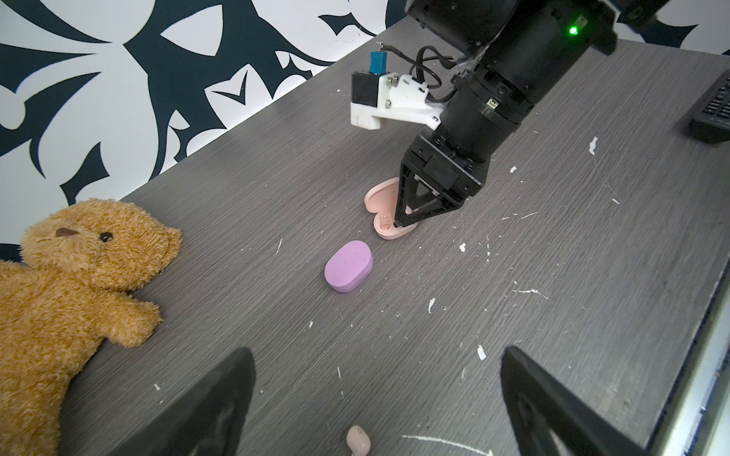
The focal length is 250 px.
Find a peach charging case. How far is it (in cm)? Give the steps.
Position in the image: (381, 198)
Opposite edges: (378, 184), (400, 236)
Size in the image = √((400 - 378)² + (236 - 184)²) = 56 px
True size ≈ 6.5 cm
Distance = focal length · true size / size in the image = 250 · 6.5 / 56 = 29.0 cm
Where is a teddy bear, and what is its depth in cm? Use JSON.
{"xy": [92, 252], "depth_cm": 29.4}
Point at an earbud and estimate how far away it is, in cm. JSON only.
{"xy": [358, 440], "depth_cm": 21.3}
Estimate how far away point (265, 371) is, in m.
0.269
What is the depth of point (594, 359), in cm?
22.4
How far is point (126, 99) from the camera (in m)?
0.455
